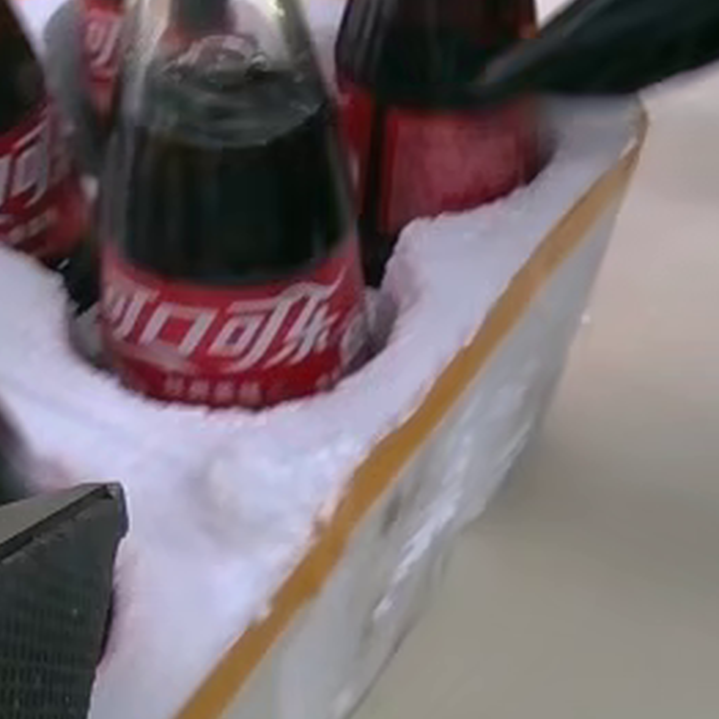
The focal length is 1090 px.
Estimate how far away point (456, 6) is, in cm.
22.5
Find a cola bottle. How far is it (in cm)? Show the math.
Position in the image: (237, 308)
Edges: (119, 96), (327, 96)
Apparent size = 327 - 119 = 208 px
Real size ≈ 3.5 cm
Distance = focal length · real size / apparent size = 1090 · 3.5 / 208 = 18.3 cm
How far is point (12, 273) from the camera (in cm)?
21.7
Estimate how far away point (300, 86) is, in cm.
18.1
